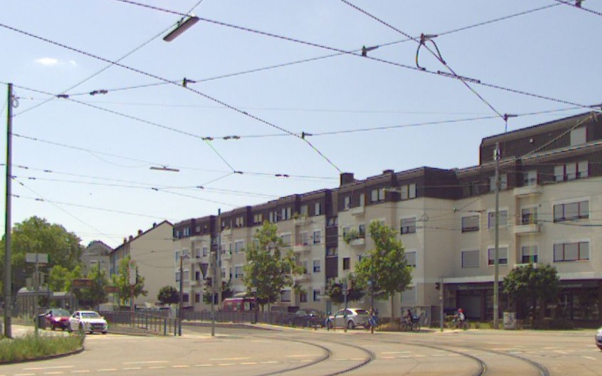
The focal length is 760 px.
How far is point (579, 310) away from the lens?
54.1 meters

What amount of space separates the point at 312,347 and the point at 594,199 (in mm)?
35273

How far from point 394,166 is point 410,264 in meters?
8.45

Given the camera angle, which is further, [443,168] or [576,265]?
[443,168]

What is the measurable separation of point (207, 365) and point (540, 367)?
7901 mm

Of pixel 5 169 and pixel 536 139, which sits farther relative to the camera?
pixel 536 139

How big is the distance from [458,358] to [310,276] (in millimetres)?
55318

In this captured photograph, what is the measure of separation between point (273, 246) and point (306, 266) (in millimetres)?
8557

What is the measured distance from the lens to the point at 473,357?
2106cm

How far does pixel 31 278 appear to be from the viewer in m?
36.2

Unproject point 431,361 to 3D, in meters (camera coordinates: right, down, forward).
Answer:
(3.35, 4.30, 19.35)

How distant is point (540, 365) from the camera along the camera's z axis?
60.4 ft

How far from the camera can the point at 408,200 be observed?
64425 mm

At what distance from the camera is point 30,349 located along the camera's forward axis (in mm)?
24130

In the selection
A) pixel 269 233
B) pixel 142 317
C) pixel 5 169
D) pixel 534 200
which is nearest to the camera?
pixel 5 169

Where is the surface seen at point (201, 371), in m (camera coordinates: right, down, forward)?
(-2.19, 3.85, 16.13)

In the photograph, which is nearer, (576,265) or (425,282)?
(576,265)

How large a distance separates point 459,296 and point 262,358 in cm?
4560

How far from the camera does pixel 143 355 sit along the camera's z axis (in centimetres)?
2122

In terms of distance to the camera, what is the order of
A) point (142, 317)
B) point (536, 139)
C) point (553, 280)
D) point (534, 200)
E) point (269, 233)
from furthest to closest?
point (269, 233)
point (536, 139)
point (534, 200)
point (553, 280)
point (142, 317)

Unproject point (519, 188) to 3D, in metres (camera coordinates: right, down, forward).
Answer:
(16.33, 0.16, 58.59)

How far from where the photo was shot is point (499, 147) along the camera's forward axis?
213ft

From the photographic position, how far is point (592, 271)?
52311mm
